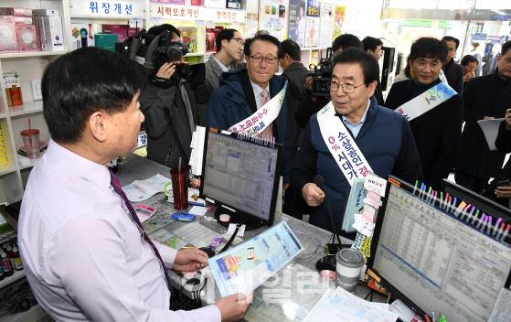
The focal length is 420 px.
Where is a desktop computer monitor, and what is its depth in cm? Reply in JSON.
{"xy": [241, 177], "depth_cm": 163.2}
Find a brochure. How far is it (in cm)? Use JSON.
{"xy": [255, 261], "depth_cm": 139.8}
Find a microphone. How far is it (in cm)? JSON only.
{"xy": [322, 187], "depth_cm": 151.3}
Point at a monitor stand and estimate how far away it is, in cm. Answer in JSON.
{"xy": [237, 219], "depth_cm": 173.6}
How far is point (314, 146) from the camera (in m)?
1.857
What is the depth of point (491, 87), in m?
2.780
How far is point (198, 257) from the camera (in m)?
1.448
